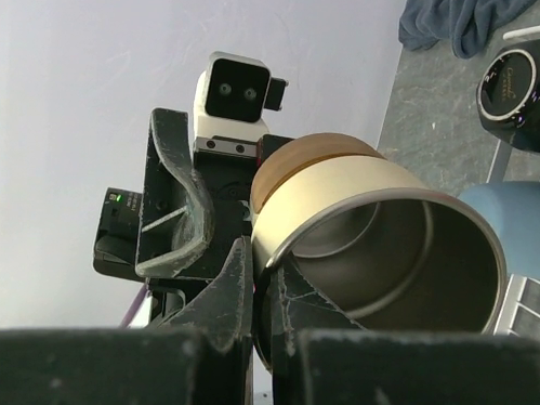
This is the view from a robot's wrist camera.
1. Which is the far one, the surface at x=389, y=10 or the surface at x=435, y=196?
The surface at x=389, y=10.
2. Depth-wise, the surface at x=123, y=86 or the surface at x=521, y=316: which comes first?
The surface at x=521, y=316.
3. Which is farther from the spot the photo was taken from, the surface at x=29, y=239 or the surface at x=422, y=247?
The surface at x=29, y=239.
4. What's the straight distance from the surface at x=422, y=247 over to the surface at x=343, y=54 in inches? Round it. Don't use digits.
Twenty-seven inches.
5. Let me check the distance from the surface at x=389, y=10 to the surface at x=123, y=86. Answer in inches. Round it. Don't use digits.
Nineteen inches.
